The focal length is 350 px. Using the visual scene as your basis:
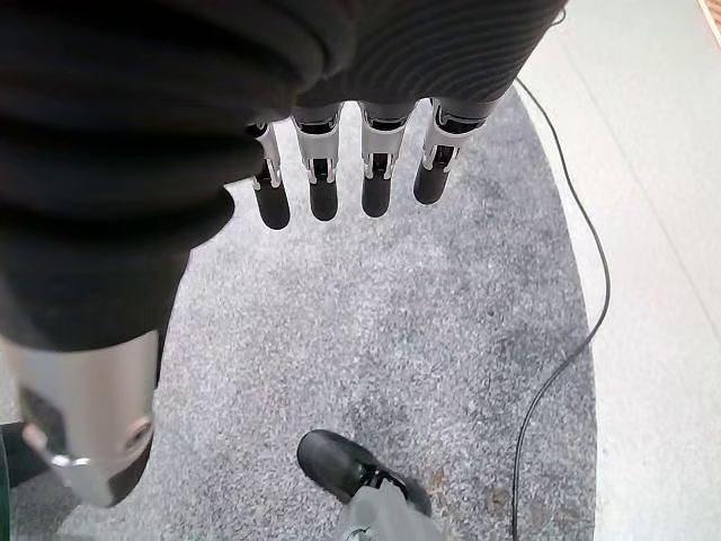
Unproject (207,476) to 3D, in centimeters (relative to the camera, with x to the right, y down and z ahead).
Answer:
(-20.9, 27.8, 53.1)

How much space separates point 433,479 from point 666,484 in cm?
31.6

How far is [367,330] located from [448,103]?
0.504 metres

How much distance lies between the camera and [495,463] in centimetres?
50.4

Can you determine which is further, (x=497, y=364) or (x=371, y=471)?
(x=497, y=364)

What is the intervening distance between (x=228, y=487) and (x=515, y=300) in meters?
0.546

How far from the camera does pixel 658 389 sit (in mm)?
540

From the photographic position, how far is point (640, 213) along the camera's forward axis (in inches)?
26.96

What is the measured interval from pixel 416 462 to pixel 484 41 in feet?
1.753

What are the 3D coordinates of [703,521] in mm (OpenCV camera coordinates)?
(470, 305, 457)

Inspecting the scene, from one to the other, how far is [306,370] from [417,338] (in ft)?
0.631

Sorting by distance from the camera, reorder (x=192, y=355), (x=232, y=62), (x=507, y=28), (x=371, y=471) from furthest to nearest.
(x=192, y=355), (x=371, y=471), (x=507, y=28), (x=232, y=62)

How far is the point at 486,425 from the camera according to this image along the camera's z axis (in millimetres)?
527

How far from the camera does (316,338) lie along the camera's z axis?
23.94 inches

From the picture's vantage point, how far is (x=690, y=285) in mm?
610

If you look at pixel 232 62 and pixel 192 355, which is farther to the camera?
pixel 192 355

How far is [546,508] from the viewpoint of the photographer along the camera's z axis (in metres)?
0.474

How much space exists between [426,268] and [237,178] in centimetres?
61.1

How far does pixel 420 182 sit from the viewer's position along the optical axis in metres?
0.198

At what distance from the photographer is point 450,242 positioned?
675 mm

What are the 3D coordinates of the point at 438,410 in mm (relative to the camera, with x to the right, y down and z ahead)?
(140, 184, 542)

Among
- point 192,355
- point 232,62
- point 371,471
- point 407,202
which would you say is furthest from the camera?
point 407,202

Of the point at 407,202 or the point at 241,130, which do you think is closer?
the point at 241,130
